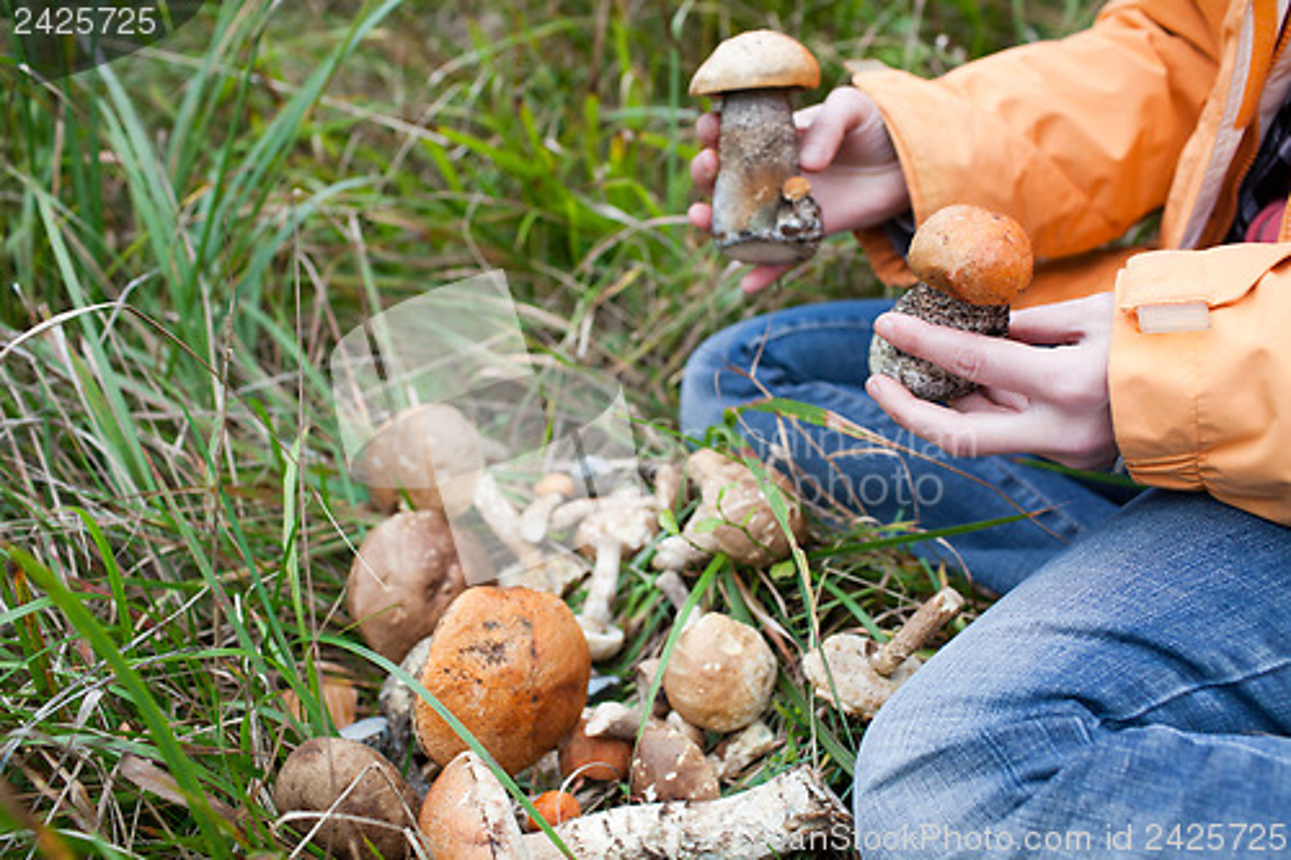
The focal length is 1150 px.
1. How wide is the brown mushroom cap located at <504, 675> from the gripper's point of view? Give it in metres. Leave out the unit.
0.098
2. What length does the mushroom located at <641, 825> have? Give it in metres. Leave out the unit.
0.202
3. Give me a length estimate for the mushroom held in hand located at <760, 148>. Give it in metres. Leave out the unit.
0.135
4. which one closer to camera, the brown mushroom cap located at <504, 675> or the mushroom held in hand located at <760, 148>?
brown mushroom cap
